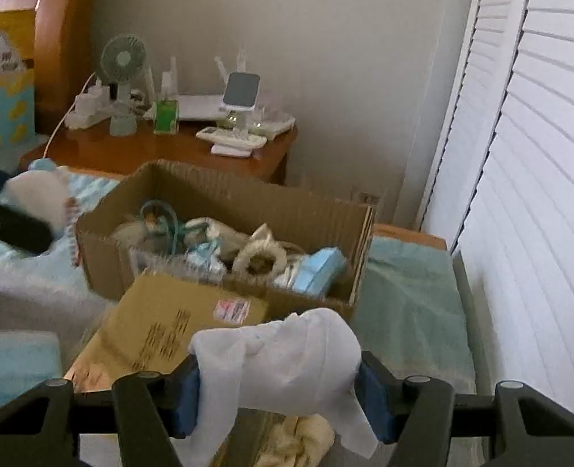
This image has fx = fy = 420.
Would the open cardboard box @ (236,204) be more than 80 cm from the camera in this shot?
No
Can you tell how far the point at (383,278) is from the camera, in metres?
0.401 m from the camera.
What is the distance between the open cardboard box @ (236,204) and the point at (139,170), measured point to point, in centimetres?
They're about 10.2 cm apart.
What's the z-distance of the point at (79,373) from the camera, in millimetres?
It's 200 mm away.
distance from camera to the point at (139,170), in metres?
It's roughly 0.394 m from the lens.
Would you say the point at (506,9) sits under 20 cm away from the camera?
No
